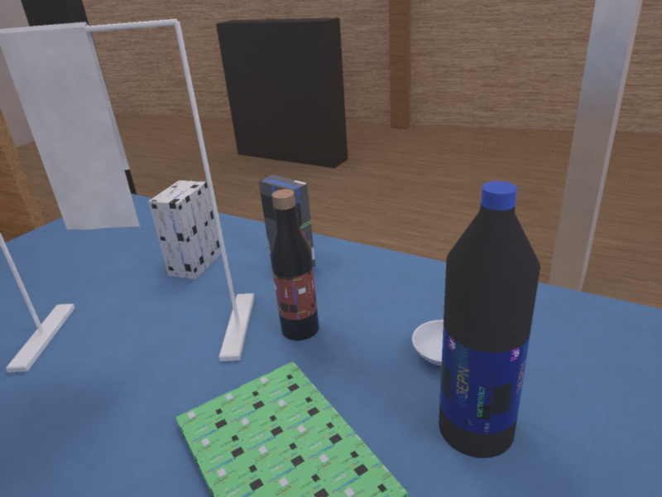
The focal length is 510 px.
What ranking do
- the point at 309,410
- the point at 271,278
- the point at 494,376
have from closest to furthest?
the point at 494,376 < the point at 309,410 < the point at 271,278

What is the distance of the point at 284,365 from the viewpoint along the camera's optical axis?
709mm

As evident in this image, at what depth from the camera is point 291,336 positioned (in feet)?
2.53

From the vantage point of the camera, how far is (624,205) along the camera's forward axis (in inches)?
96.41

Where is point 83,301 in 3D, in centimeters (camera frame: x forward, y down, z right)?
(91.1, 9.6, -44.6)

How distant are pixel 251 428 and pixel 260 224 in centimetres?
59.3

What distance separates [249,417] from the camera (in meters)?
0.63

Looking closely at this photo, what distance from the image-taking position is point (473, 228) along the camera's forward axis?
0.47 m

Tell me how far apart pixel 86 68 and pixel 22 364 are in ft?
1.47

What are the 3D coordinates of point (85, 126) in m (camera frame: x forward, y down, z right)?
(0.644, -0.156, -0.313)

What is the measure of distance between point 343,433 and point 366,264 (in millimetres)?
404

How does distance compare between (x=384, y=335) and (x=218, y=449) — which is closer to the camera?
(x=218, y=449)

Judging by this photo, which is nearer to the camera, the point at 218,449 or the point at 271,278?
the point at 218,449

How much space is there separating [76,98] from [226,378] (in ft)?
1.36

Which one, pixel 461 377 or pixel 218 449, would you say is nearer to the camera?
pixel 461 377

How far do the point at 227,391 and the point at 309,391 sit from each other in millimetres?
116

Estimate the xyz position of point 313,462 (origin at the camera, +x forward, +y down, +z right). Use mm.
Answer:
(567, 240, -20)

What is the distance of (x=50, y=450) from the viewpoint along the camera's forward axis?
625 millimetres

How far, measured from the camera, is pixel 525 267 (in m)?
0.46

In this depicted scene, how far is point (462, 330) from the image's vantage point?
500mm

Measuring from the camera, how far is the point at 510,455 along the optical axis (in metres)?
0.57

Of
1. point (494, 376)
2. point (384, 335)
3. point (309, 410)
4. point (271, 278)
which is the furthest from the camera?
point (271, 278)
